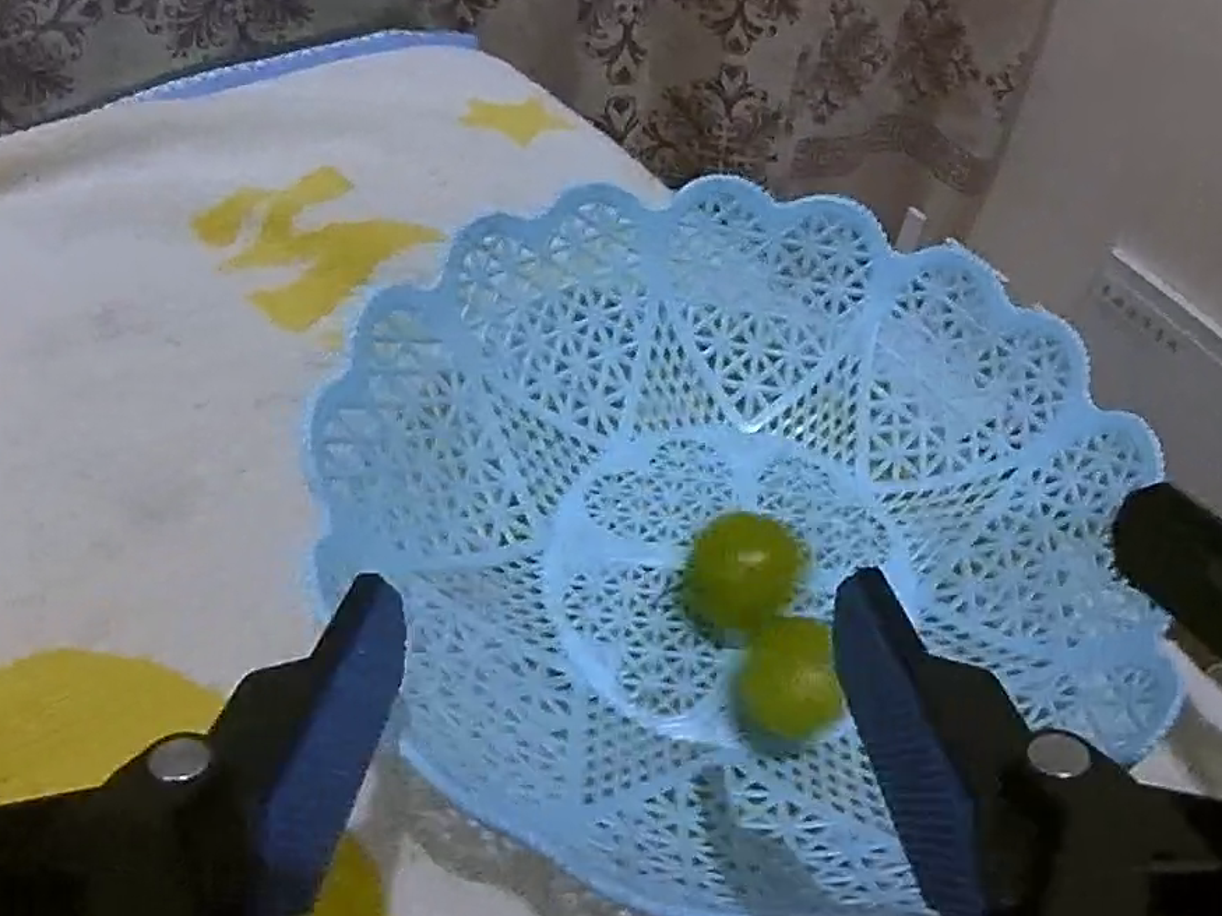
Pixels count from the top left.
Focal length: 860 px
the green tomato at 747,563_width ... 2.8 cm
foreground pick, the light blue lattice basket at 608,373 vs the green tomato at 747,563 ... the green tomato
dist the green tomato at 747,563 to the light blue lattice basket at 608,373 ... 8.0 cm
